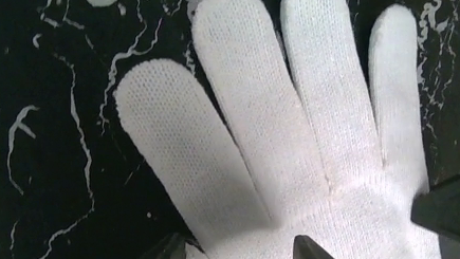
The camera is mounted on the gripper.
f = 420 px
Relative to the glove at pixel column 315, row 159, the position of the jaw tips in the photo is lower.
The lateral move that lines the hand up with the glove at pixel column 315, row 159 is 1.2 inches to the right.
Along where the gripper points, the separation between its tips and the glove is 1.2 inches.
